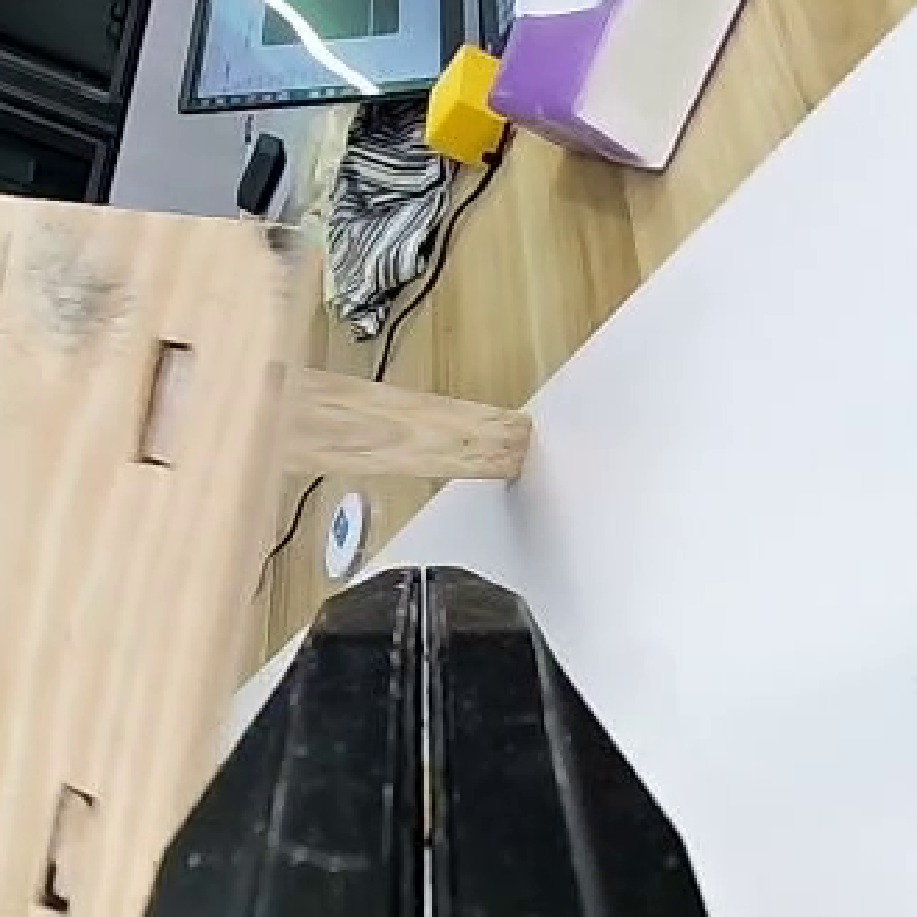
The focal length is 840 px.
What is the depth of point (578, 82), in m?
0.37
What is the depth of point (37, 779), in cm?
26.6
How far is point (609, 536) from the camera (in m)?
0.36
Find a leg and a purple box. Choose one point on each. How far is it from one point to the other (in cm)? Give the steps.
Leg: pixel (399, 427), depth ≈ 38.3 cm
Purple box: pixel (631, 12), depth ≈ 36.2 cm
Offset in the image plane ≈ 20.0 cm
Depth offset = 38.3 − 36.2 = 2.1 cm
Straight-line distance = √(offset in the image plane² + depth offset²) = √(20.0² + 2.1²) = 20.1 cm
